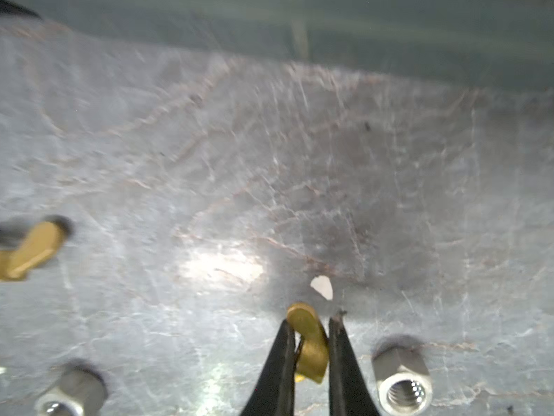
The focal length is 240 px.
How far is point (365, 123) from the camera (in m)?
0.092
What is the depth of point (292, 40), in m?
0.086
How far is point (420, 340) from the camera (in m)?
0.112
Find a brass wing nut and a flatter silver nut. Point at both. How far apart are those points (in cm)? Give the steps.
Brass wing nut: pixel (42, 236), depth: about 10.0 cm
Flatter silver nut: pixel (403, 378), depth: about 10.2 cm
Difference in the image plane: about 16.4 cm
Depth difference = 10.2 - 10.0 = 0.2 cm
Straight-line distance = sqrt(difference in the image plane^2 + depth difference^2) = sqrt(16.4^2 + 0.2^2) = 16.4 cm
